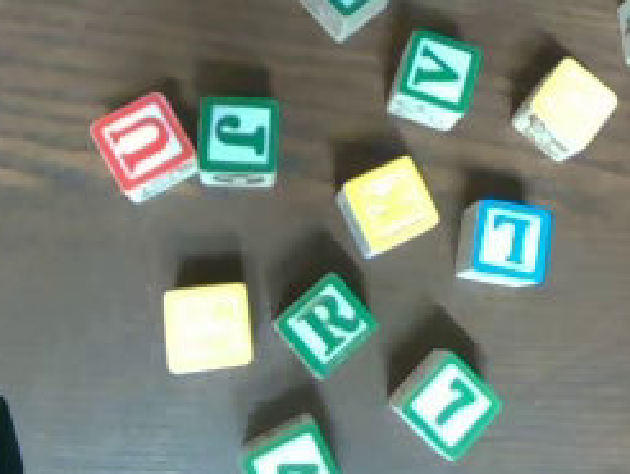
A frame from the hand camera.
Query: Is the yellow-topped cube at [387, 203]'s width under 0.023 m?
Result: No.
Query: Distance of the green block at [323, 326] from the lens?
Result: Roughly 31.7 cm.
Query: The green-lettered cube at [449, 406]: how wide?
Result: 3.4 cm
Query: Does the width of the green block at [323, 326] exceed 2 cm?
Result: Yes.
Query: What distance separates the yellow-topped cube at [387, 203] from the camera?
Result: It's roughly 33.0 cm from the lens.
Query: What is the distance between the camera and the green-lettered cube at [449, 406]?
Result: 31.8 cm from the camera.
